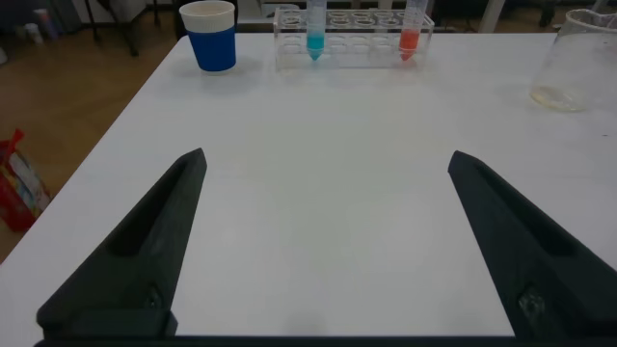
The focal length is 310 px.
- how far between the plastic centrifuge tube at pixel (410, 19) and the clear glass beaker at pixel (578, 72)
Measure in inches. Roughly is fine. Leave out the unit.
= 9
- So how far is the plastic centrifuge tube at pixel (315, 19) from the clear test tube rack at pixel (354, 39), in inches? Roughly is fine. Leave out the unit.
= 4
